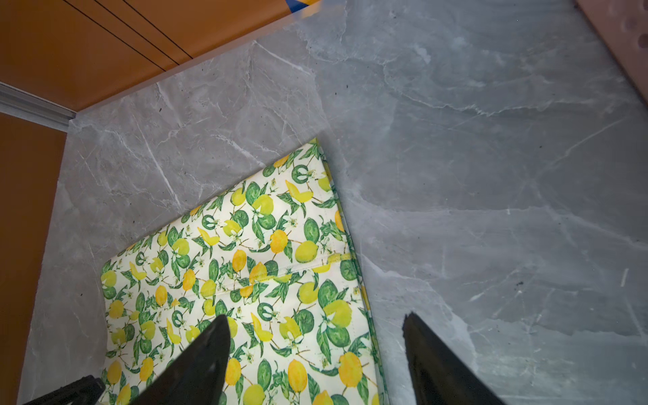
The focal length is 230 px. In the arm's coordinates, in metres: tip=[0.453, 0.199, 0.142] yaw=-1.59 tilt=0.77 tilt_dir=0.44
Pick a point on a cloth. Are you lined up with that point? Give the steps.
Cloth: at (255, 258)
Where the gripper would land if it went straight down: (373, 285)
Gap right in the picture ≈ -0.127 m
Gap up in the picture ≈ 0.022 m
Picture right, in the arm's axes = (cos(yaw), sin(yaw)) = (cos(-1.59), sin(-1.59)) = (-0.019, -1.000)
Picture up, in the arm's axes = (-sin(yaw), cos(yaw)) = (1.000, -0.019)
Move = gap right × picture right + gap up × picture up = -0.127 × (-0.019, -1.000) + 0.022 × (1.000, -0.019) = (0.024, 0.127) m
New position = tip + move = (0.453, 0.199) + (0.024, 0.127) = (0.477, 0.326) m
Length of the move = √(0.024² + 0.127²) = 0.129 m
Lined up (within 0.02 m)? 0.129 ≥ 0.02, so no
